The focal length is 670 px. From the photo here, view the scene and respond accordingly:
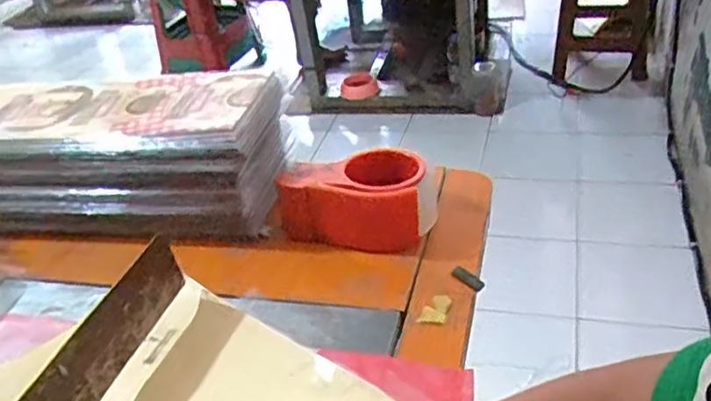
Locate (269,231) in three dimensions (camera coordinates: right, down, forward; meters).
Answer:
(-0.085, 0.031, 0.665)

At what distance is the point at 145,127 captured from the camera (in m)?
0.654

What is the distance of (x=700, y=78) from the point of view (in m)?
1.903

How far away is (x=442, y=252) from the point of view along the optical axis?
2.010 feet

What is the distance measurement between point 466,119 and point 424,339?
7.349 ft

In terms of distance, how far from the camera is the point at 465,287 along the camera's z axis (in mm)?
563

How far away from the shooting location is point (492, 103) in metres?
2.830

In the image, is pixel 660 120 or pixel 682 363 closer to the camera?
pixel 682 363

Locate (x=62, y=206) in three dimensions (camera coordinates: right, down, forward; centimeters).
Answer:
(-30.5, 0.6, 70.2)

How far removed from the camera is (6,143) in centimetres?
70.5

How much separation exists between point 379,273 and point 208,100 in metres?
0.247

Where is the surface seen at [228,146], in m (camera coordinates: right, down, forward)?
(-0.114, -0.049, 0.609)

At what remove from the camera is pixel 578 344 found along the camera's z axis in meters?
1.664

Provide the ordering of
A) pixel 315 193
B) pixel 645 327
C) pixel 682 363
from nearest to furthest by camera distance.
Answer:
pixel 682 363 → pixel 315 193 → pixel 645 327

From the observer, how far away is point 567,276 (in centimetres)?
179.4

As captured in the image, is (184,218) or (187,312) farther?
(184,218)

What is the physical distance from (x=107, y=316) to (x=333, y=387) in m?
0.176

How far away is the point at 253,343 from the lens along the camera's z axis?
1.766 feet

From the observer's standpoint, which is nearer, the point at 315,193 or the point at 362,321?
the point at 362,321

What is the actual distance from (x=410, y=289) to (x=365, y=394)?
0.115 meters

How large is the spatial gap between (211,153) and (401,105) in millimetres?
2281

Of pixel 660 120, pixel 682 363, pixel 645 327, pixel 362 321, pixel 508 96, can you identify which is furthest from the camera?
pixel 508 96

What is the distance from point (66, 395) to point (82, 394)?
14mm
